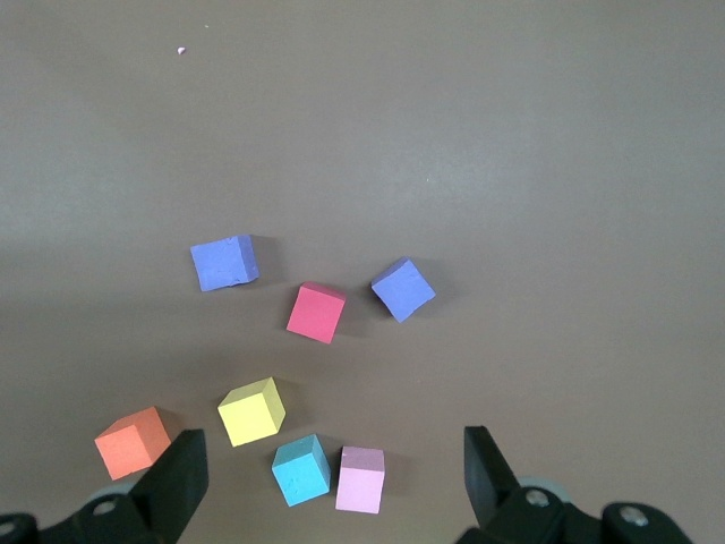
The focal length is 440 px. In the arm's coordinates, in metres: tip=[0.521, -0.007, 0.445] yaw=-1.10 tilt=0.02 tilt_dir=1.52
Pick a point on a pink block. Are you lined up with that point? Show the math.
Pink block: pixel (318, 306)
Where the gripper would land: (361, 283)
Error right in the image ≈ -0.053 m
Error up in the image ≈ -0.022 m
Image right, in the arm's axes = (cos(yaw), sin(yaw)) = (cos(-1.10), sin(-1.10)) = (0.454, -0.891)
Image up, in the arm's axes = (-sin(yaw), cos(yaw)) = (0.891, 0.454)
Move = error right × image right + error up × image up = -0.053 × (0.454, -0.891) + (-0.022) × (0.891, 0.454) = (-0.044, 0.037) m
Target = tip + move = (0.521, -0.007) + (-0.044, 0.037) = (0.477, 0.030) m
Distance to move = √((-0.044)² + 0.037²) = 0.057 m
Lined up (within 0.02 m)? 0.057 ≥ 0.02, so no
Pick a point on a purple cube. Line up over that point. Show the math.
Purple cube: pixel (224, 263)
Where the gripper would land: (361, 283)
Error right in the image ≈ -0.171 m
Error up in the image ≈ 0.034 m
Image right, in the arm's axes = (cos(yaw), sin(yaw)) = (cos(-1.10), sin(-1.10)) = (0.454, -0.891)
Image up, in the arm's axes = (-sin(yaw), cos(yaw)) = (0.891, 0.454)
Move = error right × image right + error up × image up = -0.171 × (0.454, -0.891) + 0.034 × (0.891, 0.454) = (-0.047, 0.168) m
Target = tip + move = (0.521, -0.007) + (-0.047, 0.168) = (0.474, 0.161) m
Distance to move = √((-0.047)² + 0.168²) = 0.174 m
Lined up to begin with (within 0.02 m)? 0.174 ≥ 0.02, so no
